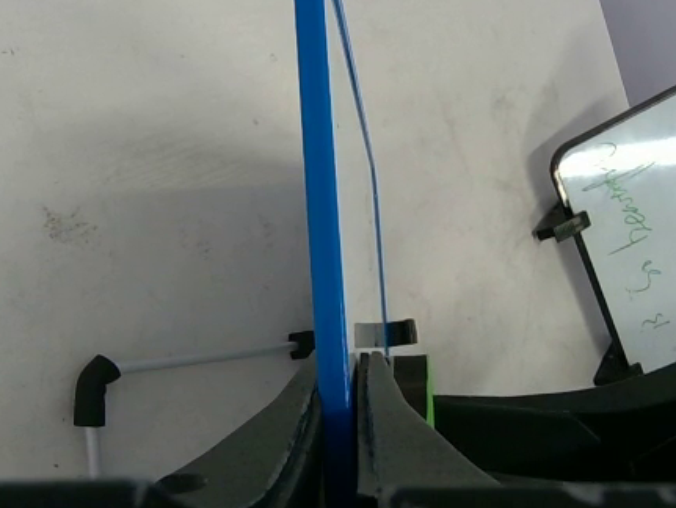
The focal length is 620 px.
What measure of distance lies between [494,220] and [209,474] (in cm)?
39.6

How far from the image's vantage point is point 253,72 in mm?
313

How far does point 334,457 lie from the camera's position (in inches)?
3.74

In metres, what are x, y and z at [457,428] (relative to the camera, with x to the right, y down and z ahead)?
(0.045, 0.066, 0.227)

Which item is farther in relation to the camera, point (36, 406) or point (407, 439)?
point (36, 406)

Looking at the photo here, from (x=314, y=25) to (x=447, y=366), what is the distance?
300 millimetres

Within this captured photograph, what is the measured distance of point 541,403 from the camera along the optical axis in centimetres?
22.3

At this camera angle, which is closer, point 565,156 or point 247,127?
point 247,127

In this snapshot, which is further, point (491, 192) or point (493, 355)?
point (491, 192)

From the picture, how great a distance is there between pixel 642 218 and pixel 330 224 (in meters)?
0.443

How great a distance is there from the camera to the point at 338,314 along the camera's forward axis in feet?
0.375

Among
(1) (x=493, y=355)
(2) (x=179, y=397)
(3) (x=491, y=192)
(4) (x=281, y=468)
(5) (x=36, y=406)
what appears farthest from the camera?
(3) (x=491, y=192)

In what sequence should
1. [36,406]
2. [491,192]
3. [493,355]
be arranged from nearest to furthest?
[36,406]
[493,355]
[491,192]

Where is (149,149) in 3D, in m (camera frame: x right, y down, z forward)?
(-0.079, -0.044, 0.267)

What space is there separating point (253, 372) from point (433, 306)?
141 mm

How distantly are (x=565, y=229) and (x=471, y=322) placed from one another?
0.120 metres

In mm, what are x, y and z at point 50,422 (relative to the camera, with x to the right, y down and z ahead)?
(-103, 60, 222)

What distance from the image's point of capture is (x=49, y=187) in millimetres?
237

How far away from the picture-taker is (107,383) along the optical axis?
237 millimetres

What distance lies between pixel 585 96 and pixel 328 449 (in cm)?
58.1

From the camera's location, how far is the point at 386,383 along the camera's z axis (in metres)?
0.117

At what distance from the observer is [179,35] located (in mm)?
287

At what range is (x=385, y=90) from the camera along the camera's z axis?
15.04 inches
